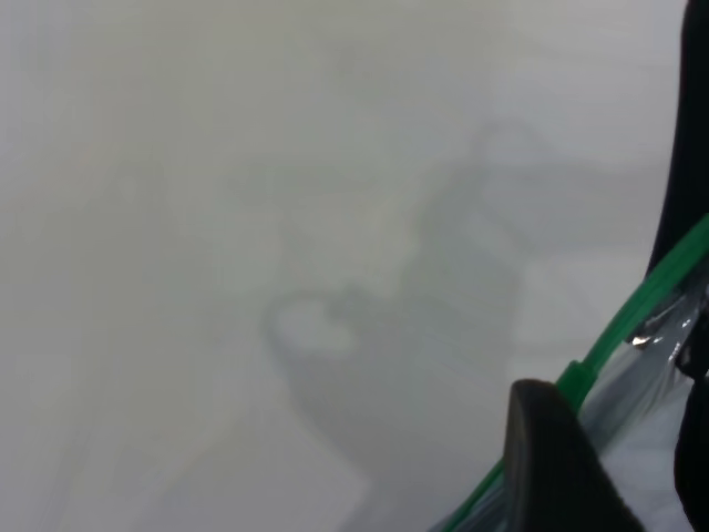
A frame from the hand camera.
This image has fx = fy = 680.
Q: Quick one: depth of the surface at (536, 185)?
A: 39 centimeters or so.
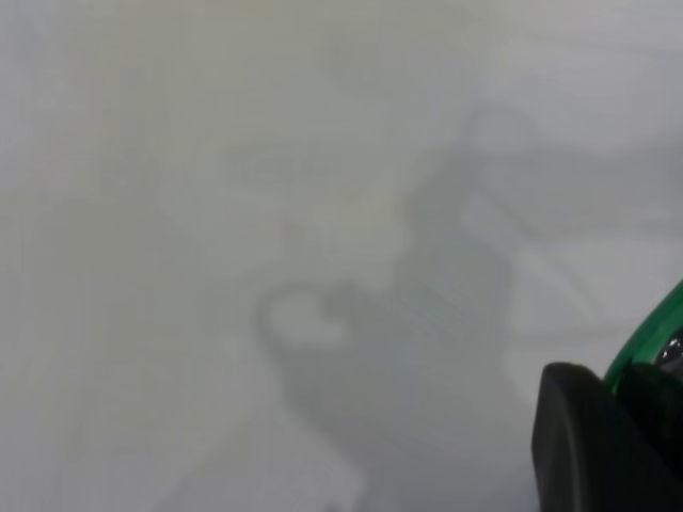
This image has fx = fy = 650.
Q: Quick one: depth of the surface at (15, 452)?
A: 29 centimeters or so.
